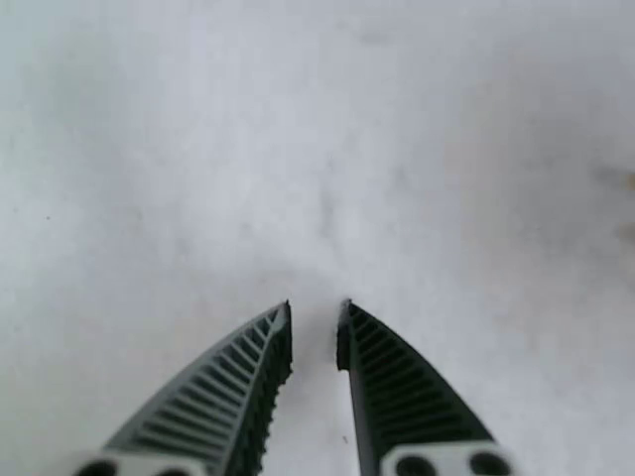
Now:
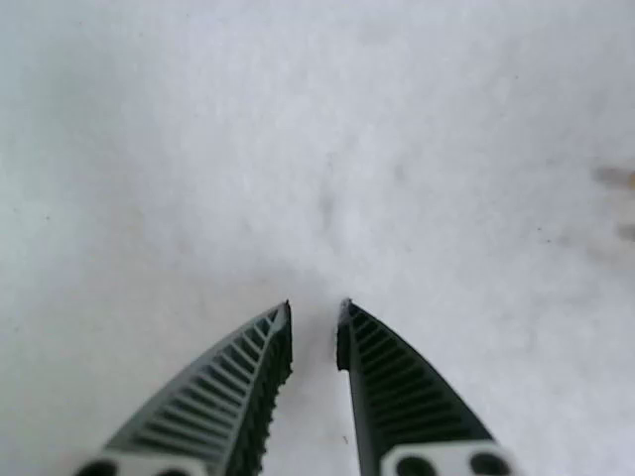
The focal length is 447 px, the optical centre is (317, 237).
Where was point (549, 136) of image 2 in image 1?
[549, 137]
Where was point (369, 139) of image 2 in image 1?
[369, 140]
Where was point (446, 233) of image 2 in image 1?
[446, 234]
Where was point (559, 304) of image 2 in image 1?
[558, 306]
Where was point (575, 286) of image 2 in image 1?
[575, 287]
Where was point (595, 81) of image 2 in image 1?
[596, 82]
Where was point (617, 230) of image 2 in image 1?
[617, 231]
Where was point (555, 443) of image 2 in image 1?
[554, 444]
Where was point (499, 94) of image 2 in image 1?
[499, 95]
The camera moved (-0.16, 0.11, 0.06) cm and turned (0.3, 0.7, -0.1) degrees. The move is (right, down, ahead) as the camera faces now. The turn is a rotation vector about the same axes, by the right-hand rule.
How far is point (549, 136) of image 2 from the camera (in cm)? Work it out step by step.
Match in image 1: (549, 137)
Lens distortion: small
With the camera's turn undone = (549, 137) rotated by (-0.3, -0.7, 0.1) degrees = (542, 140)
Disparity in x = 542 - 549 = -7 px, too small to triangulate
Estimated depth: about 12.1 cm
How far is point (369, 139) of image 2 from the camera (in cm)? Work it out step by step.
Match in image 1: (369, 140)
Lens distortion: small
With the camera's turn undone = (369, 140) rotated by (-0.3, -0.7, 0.1) degrees = (364, 143)
Disparity in x = 364 - 369 = -5 px, too small to triangulate
Estimated depth: about 13.0 cm
